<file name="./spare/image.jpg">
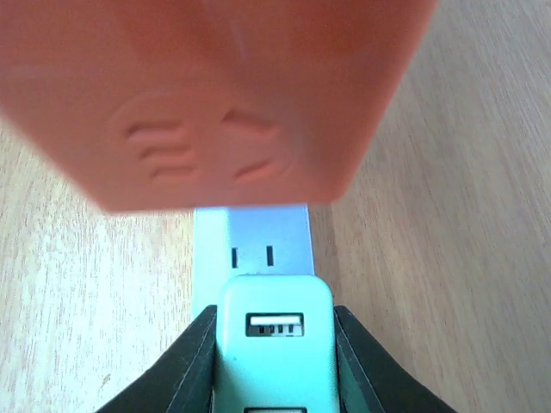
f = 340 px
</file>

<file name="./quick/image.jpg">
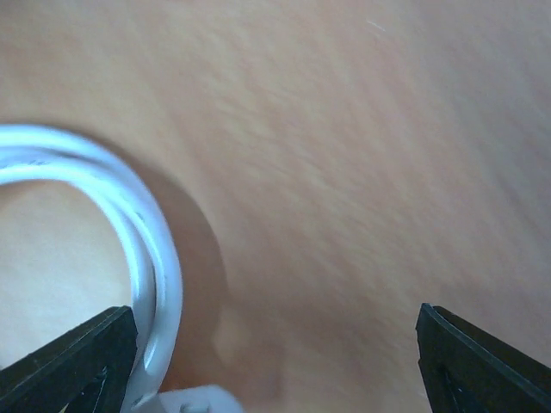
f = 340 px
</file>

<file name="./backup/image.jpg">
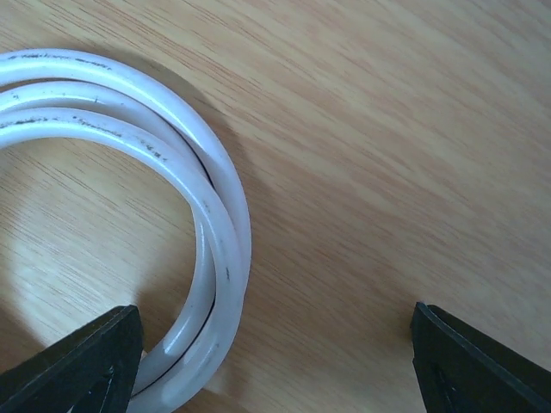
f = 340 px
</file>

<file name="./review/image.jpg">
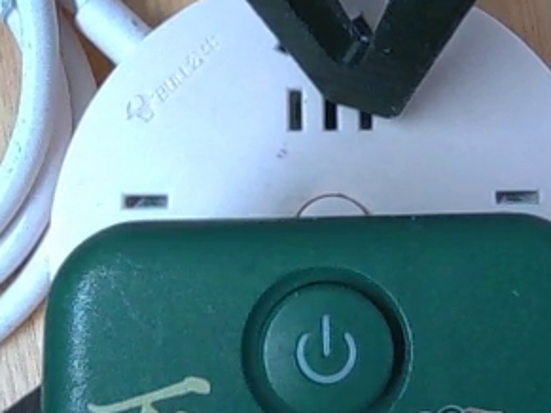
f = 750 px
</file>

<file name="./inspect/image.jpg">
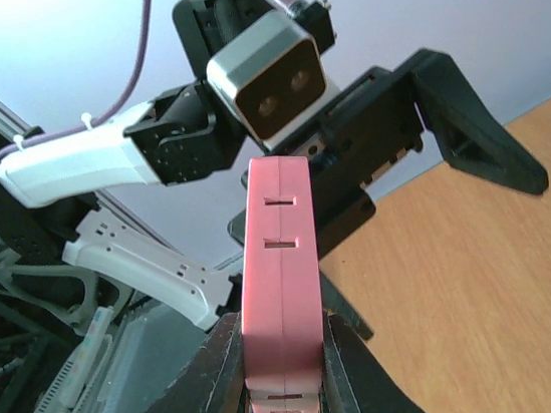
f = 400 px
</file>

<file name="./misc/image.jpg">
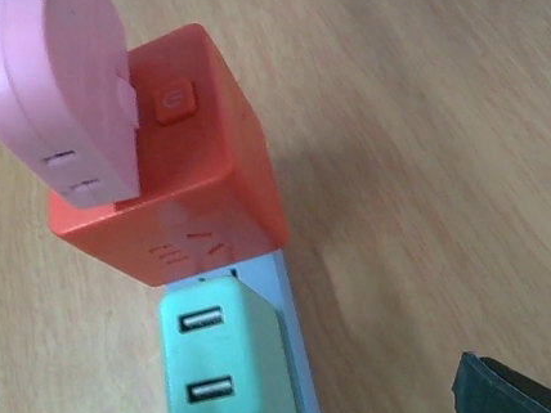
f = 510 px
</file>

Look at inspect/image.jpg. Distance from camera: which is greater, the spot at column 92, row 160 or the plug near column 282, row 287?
The spot at column 92, row 160
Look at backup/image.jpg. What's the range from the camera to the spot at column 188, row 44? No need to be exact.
92 mm
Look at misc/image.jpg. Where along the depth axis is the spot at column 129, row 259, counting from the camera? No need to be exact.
162 mm
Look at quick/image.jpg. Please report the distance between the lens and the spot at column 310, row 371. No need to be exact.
107 mm
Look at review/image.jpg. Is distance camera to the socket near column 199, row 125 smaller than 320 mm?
Yes
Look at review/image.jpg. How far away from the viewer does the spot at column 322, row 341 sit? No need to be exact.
70 mm
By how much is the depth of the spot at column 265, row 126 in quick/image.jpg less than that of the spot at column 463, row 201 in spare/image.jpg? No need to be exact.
51 mm
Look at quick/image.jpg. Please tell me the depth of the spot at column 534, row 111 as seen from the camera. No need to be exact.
112 mm
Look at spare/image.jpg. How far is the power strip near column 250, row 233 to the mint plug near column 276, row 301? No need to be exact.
54 mm
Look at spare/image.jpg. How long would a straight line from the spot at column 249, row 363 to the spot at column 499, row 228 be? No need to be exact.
143 mm
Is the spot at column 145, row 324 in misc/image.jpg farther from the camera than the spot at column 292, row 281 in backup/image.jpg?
Yes
